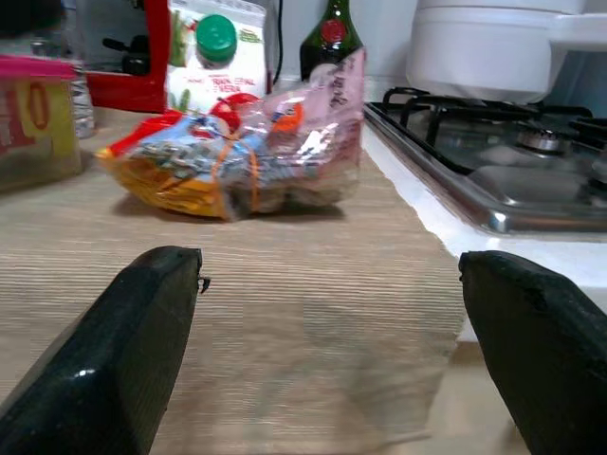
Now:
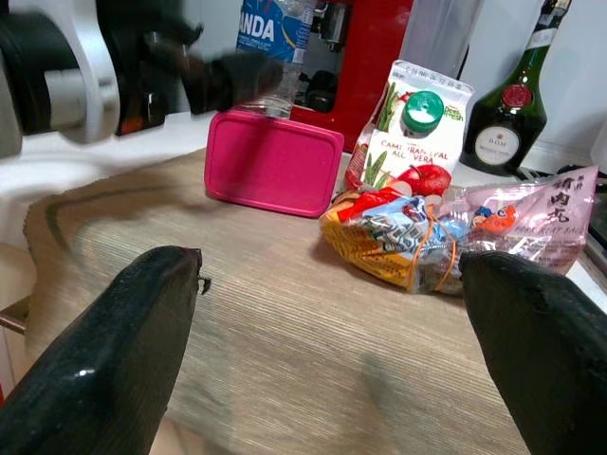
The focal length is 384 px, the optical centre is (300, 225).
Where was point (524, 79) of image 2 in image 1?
[337, 13]
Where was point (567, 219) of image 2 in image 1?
[346, 100]
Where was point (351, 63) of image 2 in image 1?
[154, 14]
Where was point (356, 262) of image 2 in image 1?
[160, 203]
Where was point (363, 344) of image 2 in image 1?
hidden
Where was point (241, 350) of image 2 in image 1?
[34, 337]
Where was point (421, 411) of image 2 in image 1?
[253, 332]
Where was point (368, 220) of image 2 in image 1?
[145, 147]
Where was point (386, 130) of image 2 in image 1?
[183, 65]
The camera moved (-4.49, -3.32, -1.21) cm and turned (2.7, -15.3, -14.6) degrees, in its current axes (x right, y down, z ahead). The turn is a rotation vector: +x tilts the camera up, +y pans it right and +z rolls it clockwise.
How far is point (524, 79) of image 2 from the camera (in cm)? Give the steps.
Match in image 1: (337, 13)
Lens distortion: small
With the camera's turn undone = (337, 13) rotated by (-2.7, 15.3, 14.6) degrees = (497, 50)
Shift in y = 50 - 79 = -29 px
Pixels from centre = 50 - 225 = -175 px
Depth = (focal length * move down - pixels from centre * move ahead) / shift = (384 * (-3.32) - (-175) * (-1.21)) / (-29) = (-1274.88 - 211.75) / (-29) = -1486.63 / (-29) = 51.3 cm
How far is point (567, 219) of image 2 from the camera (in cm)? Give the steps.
Match in image 1: (346, 100)
Lens distortion: small
With the camera's turn undone = (346, 100) rotated by (-2.7, 15.3, 14.6) degrees = (485, 140)
Shift in x = 485 - 567 = -82 px
Pixels from centre = 485 - 300 = 185 px
Depth = (focal length * move right - pixels from centre * move ahead) / shift = (384 * (-4.49) - 185 * (-1.21)) / (-82) = (-1724.16 - (-223.85)) / (-82) = -1500.31 / (-82) = 18.3 cm
